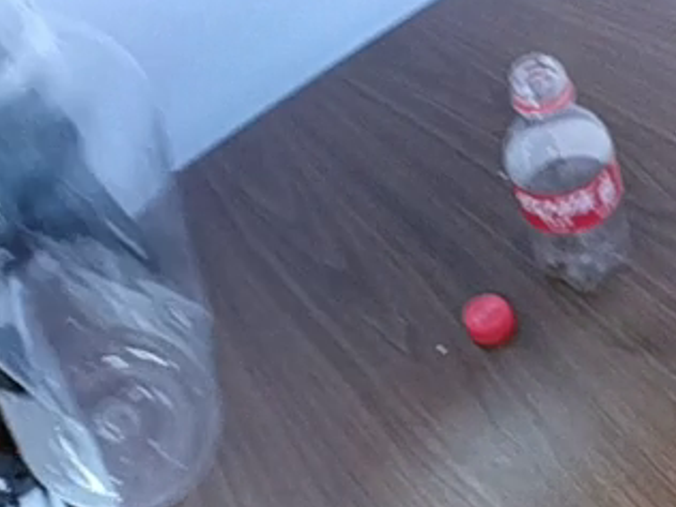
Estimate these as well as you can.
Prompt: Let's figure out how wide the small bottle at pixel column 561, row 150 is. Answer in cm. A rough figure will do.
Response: 6 cm

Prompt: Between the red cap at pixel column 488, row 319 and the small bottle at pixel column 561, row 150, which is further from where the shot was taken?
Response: the red cap

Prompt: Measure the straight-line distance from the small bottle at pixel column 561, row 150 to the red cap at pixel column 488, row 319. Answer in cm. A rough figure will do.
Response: 13 cm

